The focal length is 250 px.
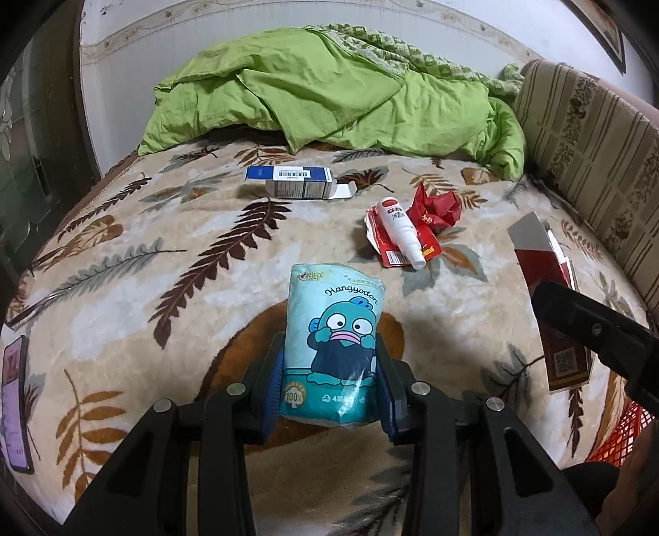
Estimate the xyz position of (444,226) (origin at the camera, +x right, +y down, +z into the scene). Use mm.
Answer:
(138, -58, 278)

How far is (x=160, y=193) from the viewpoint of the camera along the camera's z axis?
345 millimetres

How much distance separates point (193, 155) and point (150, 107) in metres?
0.523

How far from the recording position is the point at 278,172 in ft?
1.001

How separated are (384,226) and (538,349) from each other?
21.0 cm

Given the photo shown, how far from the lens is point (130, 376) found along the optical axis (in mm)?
136

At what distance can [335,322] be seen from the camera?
103 millimetres

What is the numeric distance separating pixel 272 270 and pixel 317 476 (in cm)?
17.7

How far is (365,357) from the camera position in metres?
0.096

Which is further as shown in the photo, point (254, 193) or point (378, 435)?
point (254, 193)

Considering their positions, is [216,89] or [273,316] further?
[216,89]

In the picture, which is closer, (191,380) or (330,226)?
(191,380)

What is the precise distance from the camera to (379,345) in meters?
0.106

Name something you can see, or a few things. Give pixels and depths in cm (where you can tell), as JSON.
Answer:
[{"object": "green quilt", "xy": [330, 91], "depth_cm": 43.7}, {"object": "orange mesh basket", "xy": [622, 433]}, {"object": "white bottle", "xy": [402, 231], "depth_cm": 25.4}, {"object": "phone", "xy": [15, 396]}, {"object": "teal tissue pack", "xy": [334, 334], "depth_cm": 10.0}, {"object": "striped headboard cushion", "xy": [597, 157]}]

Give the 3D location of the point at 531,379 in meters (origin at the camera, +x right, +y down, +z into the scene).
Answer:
(0.170, 0.088, 0.149)

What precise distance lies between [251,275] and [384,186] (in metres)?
0.265

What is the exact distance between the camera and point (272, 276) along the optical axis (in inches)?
8.95

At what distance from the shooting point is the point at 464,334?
189mm
